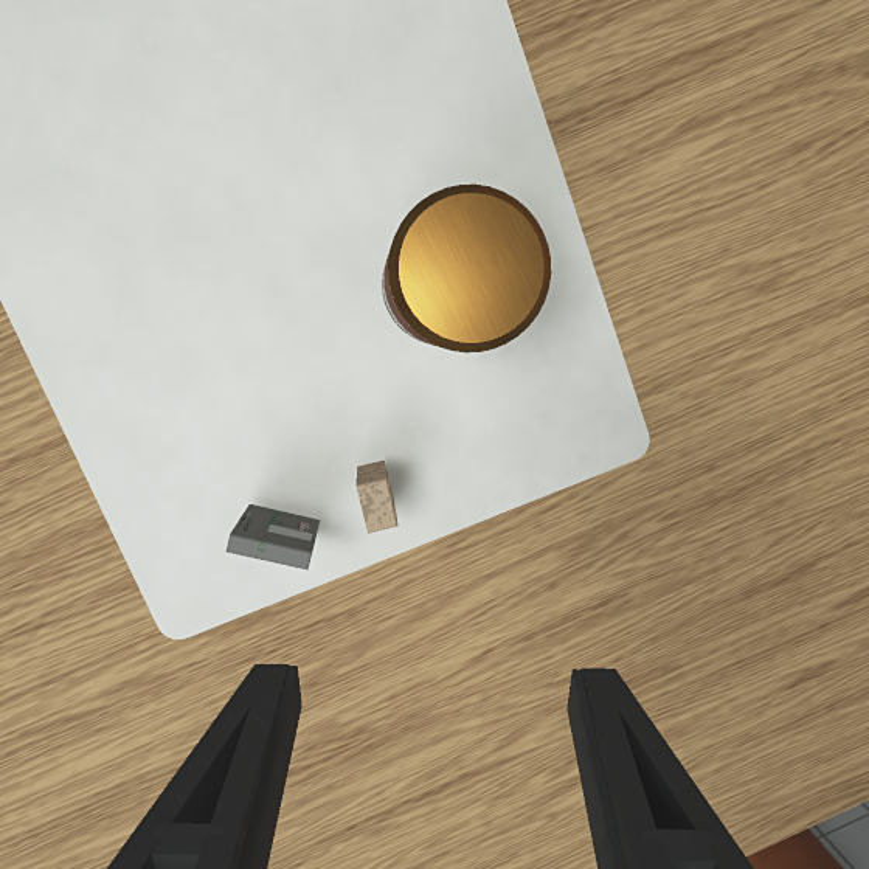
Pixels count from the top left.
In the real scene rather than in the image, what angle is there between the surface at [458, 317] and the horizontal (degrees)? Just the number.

0

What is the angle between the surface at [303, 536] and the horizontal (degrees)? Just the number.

90

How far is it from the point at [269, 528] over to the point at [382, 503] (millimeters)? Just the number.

63

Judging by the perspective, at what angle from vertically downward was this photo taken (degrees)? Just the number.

10

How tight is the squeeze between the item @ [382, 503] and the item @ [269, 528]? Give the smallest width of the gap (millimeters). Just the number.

28

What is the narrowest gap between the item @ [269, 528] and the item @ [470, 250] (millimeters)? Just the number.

118

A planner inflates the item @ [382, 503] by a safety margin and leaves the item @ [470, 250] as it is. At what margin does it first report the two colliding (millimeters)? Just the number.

71

